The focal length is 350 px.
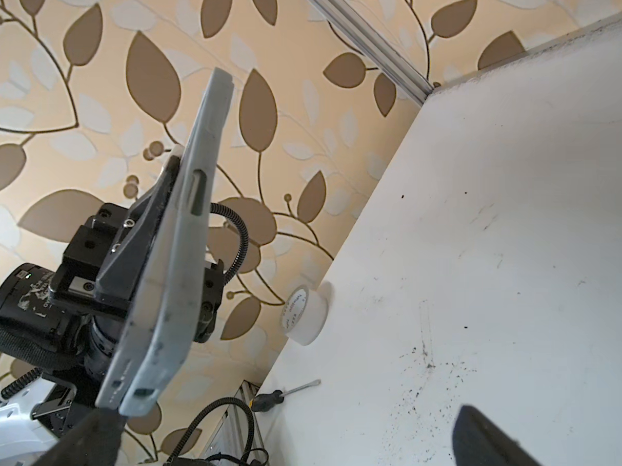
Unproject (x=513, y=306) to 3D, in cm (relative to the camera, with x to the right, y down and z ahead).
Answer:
(19.3, 6.7, 35.2)

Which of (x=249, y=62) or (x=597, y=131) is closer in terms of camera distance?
(x=597, y=131)

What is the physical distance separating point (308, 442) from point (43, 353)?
0.369 meters

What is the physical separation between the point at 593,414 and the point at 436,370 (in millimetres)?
138

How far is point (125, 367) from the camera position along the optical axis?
3.68 inches

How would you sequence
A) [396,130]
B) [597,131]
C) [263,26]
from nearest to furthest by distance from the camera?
[597,131] → [263,26] → [396,130]

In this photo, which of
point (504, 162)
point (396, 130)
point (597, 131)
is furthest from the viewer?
point (396, 130)

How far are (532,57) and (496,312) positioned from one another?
39.2 cm

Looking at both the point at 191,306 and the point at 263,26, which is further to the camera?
the point at 263,26

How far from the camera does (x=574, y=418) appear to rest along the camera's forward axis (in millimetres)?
269

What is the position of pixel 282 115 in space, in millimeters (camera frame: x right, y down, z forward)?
(-63, -234, 727)

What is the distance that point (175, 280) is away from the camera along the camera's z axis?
0.307 feet

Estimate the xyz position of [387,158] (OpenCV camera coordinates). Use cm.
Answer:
(17.6, -16.3, 82.2)

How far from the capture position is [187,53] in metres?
0.652

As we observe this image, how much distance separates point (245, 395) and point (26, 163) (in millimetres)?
590

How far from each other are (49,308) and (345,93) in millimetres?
683

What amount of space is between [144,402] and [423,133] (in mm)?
684

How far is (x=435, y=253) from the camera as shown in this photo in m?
0.483

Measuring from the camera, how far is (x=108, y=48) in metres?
0.605

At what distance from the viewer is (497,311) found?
36.3cm

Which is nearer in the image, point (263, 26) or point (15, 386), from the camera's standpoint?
point (15, 386)

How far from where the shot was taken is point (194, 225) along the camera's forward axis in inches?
4.27

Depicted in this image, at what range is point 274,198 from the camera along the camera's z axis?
74.1 centimetres
